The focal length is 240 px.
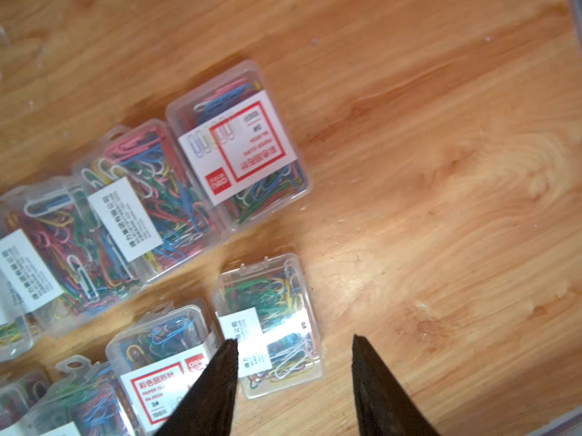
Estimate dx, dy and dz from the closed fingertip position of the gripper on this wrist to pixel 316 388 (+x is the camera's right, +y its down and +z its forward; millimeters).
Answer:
(15, 61, 74)

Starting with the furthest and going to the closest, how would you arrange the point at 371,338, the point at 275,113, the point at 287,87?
1. the point at 371,338
2. the point at 287,87
3. the point at 275,113

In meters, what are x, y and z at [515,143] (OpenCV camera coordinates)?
(0.148, -0.046, 0.155)

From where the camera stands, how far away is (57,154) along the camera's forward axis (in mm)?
143

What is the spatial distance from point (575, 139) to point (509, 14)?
89mm

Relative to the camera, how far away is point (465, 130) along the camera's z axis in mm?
152

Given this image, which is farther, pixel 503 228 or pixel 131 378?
pixel 503 228

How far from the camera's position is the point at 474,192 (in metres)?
0.158

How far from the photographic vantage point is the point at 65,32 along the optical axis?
0.134 metres

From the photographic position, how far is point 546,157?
0.157 m

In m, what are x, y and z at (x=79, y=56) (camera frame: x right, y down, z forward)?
(-0.117, -0.084, 0.136)

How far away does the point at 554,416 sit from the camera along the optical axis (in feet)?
0.609

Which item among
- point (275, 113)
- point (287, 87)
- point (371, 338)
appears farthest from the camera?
point (371, 338)

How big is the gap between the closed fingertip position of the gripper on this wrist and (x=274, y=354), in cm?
5.3

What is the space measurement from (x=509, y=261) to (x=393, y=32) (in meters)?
0.161

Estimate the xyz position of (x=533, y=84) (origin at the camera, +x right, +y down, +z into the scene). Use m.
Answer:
(0.156, -0.080, 0.151)

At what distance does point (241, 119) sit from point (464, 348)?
20.5cm

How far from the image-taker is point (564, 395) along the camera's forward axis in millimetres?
183

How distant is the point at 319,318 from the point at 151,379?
10.1 centimetres

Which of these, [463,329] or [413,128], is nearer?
[413,128]

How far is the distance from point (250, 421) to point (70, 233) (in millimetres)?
155

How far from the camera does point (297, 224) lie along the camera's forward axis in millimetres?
154

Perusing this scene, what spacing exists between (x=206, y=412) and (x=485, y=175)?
19.0 centimetres

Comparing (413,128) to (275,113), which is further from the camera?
(413,128)

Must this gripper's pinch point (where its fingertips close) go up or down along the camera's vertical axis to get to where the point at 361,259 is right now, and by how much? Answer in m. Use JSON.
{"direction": "up", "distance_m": 0.023}

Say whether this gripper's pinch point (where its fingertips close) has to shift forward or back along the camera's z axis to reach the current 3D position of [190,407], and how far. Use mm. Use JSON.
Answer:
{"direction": "back", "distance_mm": 31}

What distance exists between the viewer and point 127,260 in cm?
12.8
